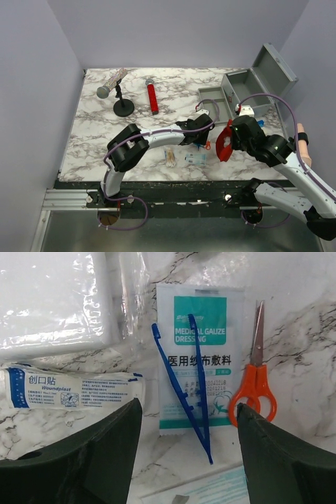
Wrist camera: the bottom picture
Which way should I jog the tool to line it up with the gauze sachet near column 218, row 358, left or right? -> right
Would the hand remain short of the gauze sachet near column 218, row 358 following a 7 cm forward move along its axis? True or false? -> false
